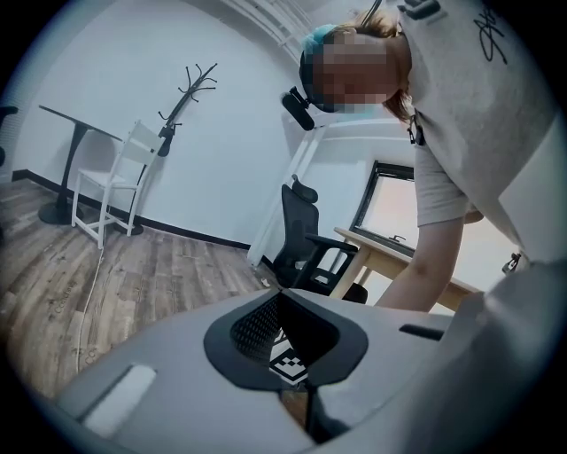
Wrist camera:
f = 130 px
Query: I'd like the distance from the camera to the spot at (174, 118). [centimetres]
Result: The spot at (174, 118) appears at a camera distance of 79.0 centimetres.
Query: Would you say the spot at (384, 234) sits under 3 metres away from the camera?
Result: yes
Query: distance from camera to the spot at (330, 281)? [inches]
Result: The range from the camera to the spot at (330, 281) is 29.8 inches.
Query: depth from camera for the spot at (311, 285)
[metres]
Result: The range from the camera to the spot at (311, 285) is 0.627 metres.
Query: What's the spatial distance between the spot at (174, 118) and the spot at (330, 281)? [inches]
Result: The spot at (330, 281) lies at a distance from the spot at (174, 118) of about 69.8 inches.
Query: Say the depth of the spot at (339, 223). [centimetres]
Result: Measured from the camera, the spot at (339, 223) is 124.4 centimetres away.
